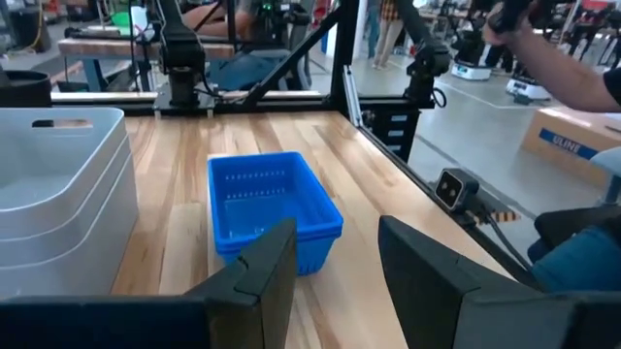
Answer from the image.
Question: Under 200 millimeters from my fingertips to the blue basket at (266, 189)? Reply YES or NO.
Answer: NO

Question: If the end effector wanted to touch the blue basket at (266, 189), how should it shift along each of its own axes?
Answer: 72 millimeters to the left / 100 millimeters down / 283 millimeters forward

